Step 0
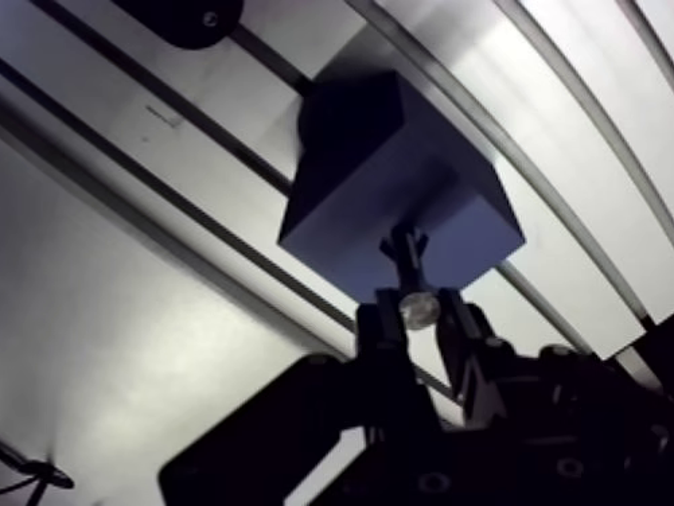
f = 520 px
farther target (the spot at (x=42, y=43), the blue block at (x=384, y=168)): The spot at (x=42, y=43).
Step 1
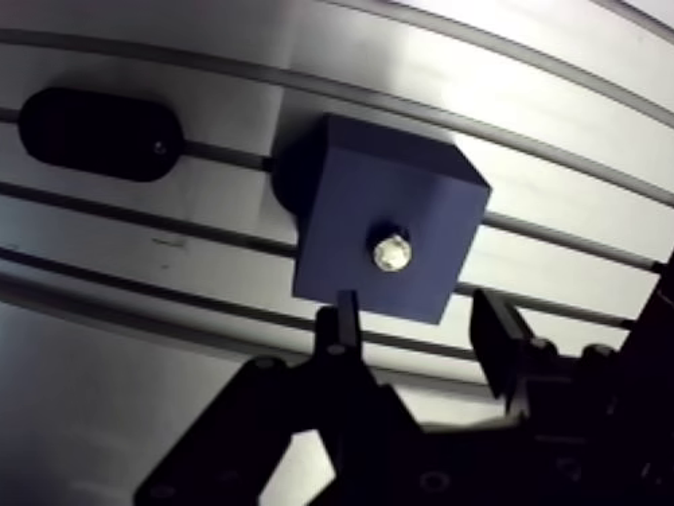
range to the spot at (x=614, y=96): 27 cm.
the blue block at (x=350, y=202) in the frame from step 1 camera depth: 22 cm.
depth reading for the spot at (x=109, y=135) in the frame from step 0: 26 cm.
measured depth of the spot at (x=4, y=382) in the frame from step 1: 34 cm.
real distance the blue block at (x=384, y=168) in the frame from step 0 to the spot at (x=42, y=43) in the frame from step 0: 20 cm.
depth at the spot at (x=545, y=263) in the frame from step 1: 32 cm.
